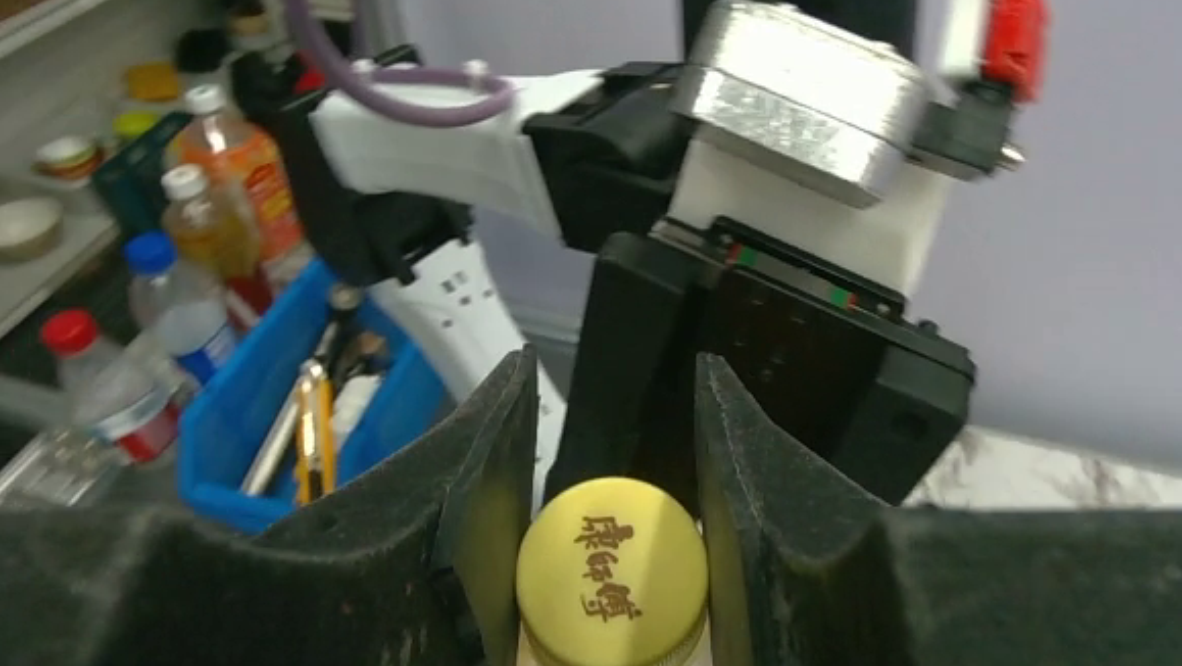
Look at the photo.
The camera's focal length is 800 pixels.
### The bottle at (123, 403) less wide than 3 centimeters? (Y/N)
N.

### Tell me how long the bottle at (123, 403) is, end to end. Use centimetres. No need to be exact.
15 centimeters.

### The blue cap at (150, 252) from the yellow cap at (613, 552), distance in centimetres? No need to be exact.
63 centimeters.

